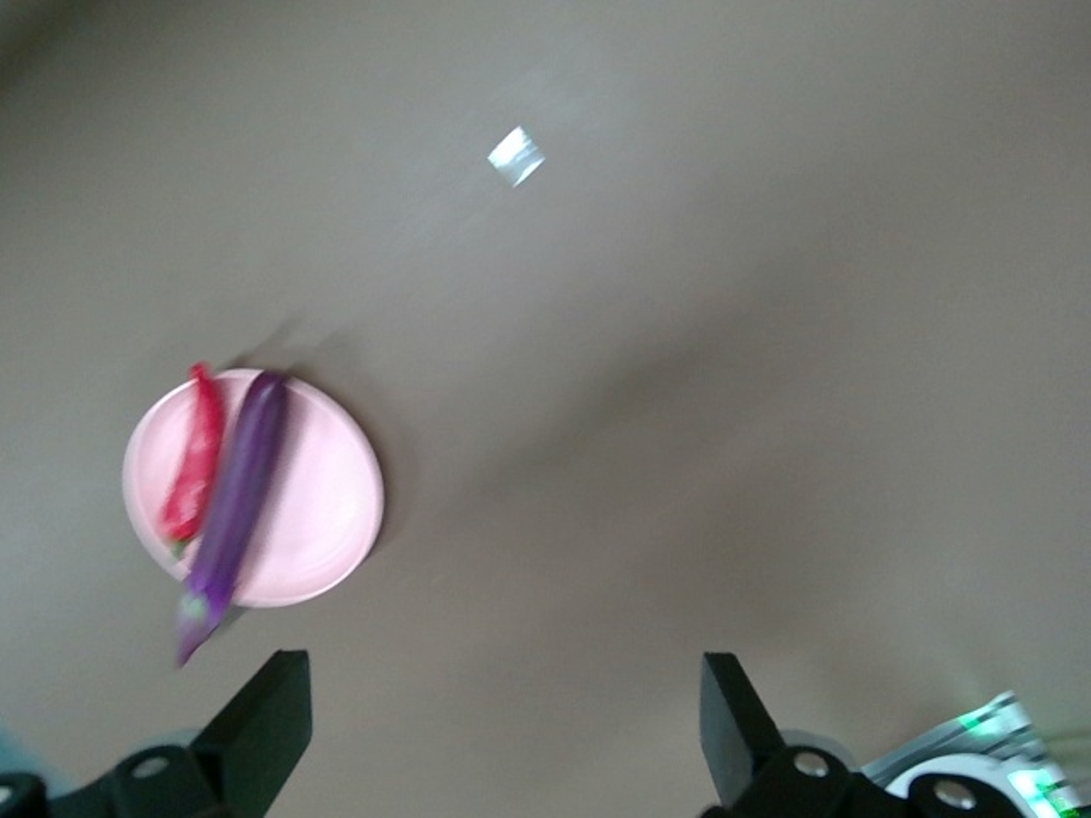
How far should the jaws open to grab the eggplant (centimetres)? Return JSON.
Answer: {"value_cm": 3.5}
